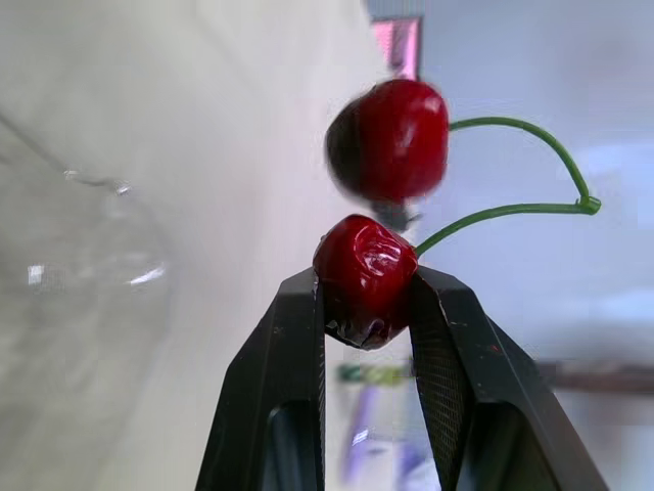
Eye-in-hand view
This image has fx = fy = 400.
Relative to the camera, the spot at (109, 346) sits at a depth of 208 mm.
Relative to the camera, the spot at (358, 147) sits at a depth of 91 mm.
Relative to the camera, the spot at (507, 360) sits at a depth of 62 mm.
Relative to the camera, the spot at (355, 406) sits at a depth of 483 mm.
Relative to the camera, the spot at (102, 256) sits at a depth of 208 mm.
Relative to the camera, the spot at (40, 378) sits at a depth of 180 mm.
